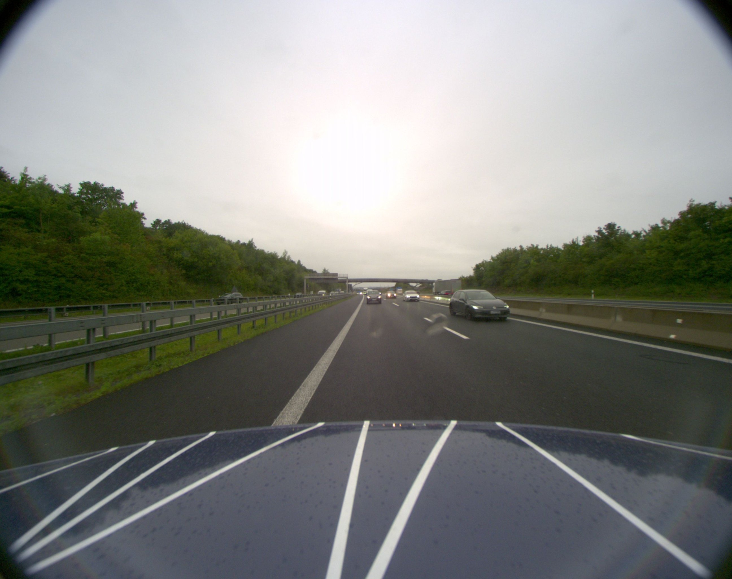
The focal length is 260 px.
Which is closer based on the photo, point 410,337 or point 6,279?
point 410,337

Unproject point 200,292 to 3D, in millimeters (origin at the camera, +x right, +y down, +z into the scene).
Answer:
(-27148, -50, 41854)

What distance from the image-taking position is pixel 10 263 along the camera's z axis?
20858mm

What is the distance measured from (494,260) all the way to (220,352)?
69474 mm

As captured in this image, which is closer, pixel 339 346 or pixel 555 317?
pixel 339 346

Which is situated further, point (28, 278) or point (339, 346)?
point (28, 278)

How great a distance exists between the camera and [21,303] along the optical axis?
861 inches

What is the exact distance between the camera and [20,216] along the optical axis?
26.2m

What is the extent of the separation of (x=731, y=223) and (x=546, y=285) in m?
22.3

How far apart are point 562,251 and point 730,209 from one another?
21.3 m

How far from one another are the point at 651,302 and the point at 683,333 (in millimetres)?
23399

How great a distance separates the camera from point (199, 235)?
4322cm

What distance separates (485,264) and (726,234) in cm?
4921

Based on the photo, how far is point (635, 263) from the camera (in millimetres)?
32521

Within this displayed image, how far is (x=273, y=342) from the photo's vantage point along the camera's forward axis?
8789mm

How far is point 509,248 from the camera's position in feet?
204

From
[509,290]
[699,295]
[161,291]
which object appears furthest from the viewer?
[509,290]

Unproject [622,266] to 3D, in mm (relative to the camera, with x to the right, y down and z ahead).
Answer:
(32246, -3308, 32438)

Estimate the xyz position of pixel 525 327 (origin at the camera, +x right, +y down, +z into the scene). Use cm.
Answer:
(640, 143, 1044)

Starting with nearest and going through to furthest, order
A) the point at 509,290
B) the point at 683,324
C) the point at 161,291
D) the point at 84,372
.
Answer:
the point at 84,372, the point at 683,324, the point at 161,291, the point at 509,290

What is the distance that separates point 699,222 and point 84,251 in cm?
6599

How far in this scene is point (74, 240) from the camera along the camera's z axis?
29.9 metres

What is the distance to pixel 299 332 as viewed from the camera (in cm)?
1083
